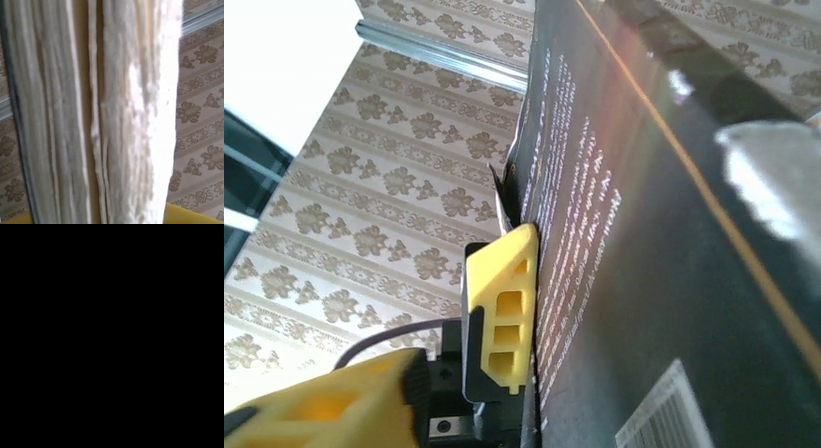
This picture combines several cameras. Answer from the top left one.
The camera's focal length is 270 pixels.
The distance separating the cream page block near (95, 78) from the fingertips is 58 mm.
